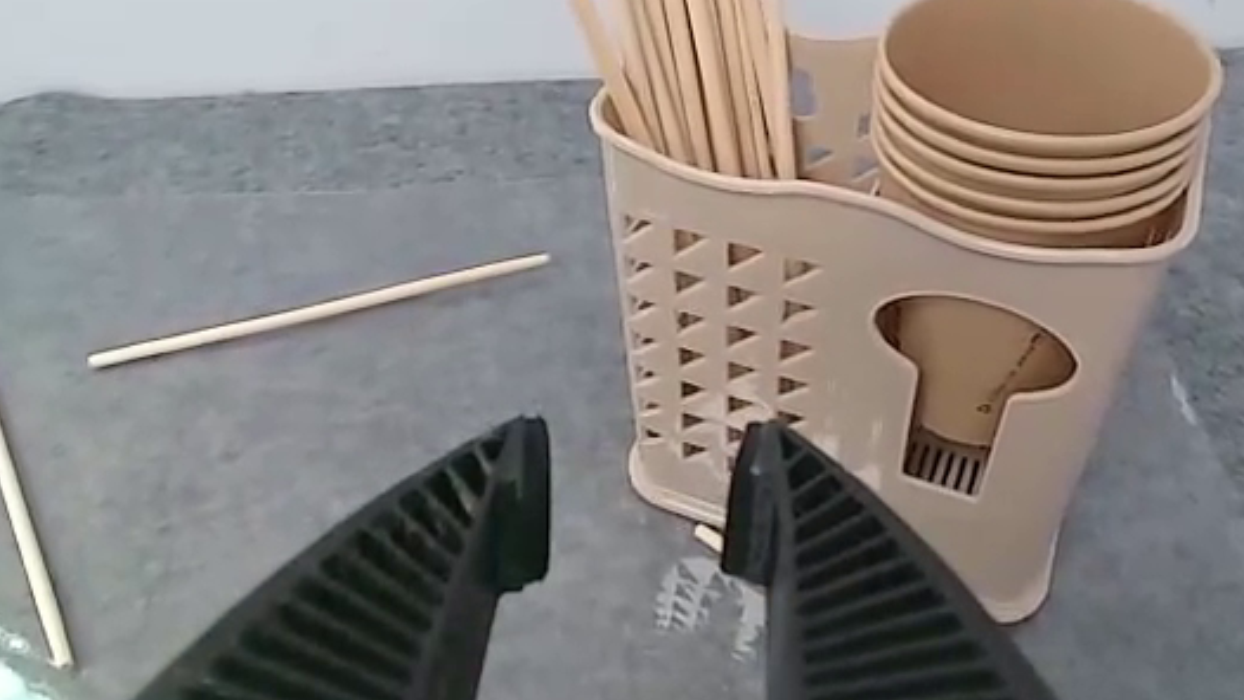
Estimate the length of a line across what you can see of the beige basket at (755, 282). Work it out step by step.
Actual size ~ 13.4 cm
Edges: (610, 217), (1109, 395)
Size in pixels = sqrt((1109 - 610)**2 + (395 - 217)**2) = 530 px
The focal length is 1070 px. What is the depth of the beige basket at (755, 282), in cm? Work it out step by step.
Depth = focal length * actual size / size in pixels = 1070 * 13.4 / 530 = 27.1 cm
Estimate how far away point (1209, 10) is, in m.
0.549
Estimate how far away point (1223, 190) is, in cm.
48.1
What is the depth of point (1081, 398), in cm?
26.4
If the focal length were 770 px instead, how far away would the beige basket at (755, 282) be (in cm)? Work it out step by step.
Depth = focal length * actual size / size in pixels = 770 * 13.4 / 530 = 19.5 cm
